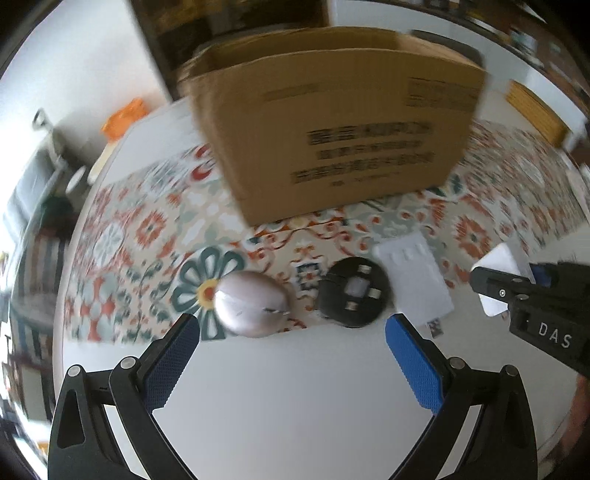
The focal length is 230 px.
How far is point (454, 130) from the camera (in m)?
0.140
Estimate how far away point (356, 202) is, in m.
0.219
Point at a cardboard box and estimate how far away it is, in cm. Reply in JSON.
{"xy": [332, 122], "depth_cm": 12.8}
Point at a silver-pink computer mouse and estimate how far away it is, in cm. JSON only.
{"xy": [251, 305], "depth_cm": 15.6}
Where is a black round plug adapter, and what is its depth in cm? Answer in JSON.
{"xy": [354, 297], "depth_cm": 15.2}
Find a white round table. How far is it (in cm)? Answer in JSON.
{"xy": [288, 407], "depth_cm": 14.4}
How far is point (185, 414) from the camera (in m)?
0.145
